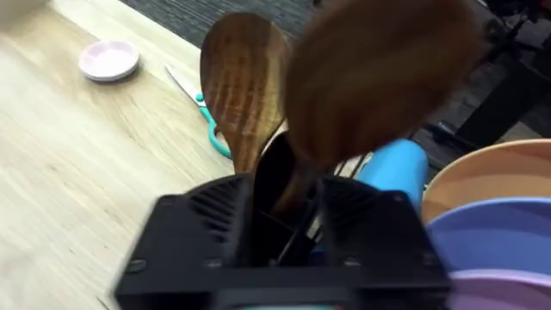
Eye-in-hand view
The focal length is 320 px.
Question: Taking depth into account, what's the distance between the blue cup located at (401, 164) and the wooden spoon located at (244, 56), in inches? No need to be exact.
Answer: 8in

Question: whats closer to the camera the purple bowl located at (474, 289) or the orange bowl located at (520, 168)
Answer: The purple bowl

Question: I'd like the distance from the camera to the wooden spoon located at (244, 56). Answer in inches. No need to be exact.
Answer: 8in

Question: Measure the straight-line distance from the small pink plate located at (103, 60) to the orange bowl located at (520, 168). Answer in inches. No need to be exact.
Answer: 20in

